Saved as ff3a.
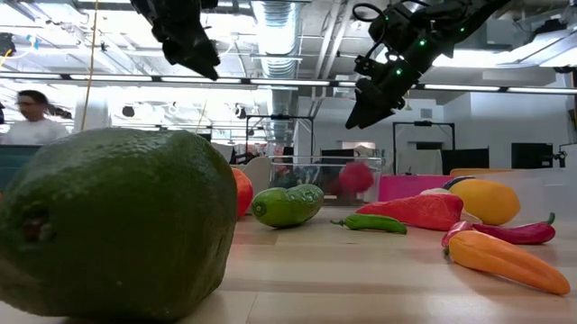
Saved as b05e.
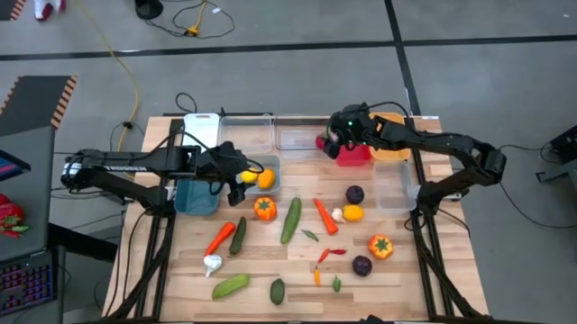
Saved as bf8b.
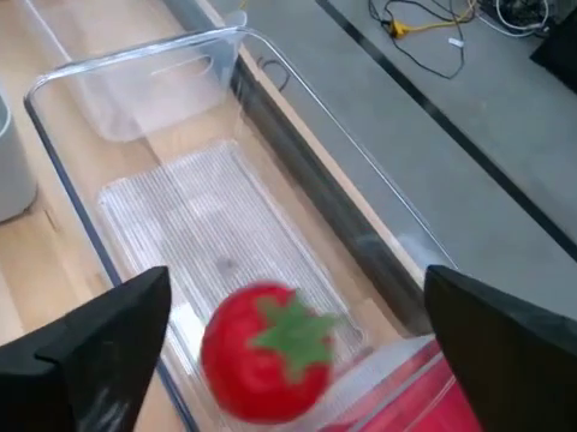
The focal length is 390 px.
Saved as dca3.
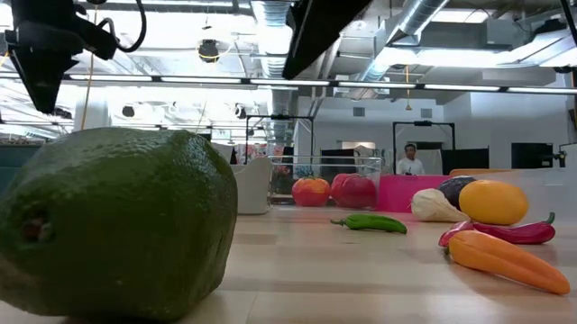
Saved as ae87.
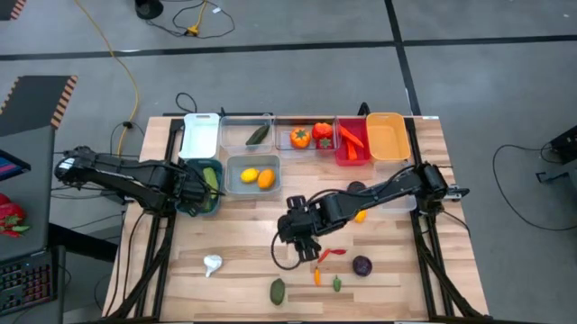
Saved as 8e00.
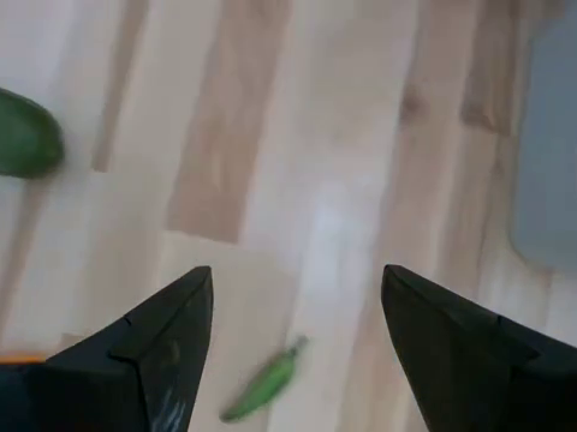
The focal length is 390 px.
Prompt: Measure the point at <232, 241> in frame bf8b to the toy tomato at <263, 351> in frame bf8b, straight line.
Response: 0.115 m

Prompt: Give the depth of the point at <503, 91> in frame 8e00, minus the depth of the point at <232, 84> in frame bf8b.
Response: -0.060 m

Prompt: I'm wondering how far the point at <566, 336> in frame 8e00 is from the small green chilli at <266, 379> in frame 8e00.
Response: 0.210 m

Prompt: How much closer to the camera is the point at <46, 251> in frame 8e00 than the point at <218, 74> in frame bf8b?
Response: 0.093 m

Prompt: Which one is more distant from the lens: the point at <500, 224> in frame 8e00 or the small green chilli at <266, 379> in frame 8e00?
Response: the point at <500, 224> in frame 8e00

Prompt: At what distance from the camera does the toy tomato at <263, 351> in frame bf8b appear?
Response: 0.199 m

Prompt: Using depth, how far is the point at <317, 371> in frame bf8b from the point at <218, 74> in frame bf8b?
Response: 0.237 m

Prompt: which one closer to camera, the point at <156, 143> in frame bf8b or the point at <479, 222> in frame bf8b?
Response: the point at <156, 143> in frame bf8b

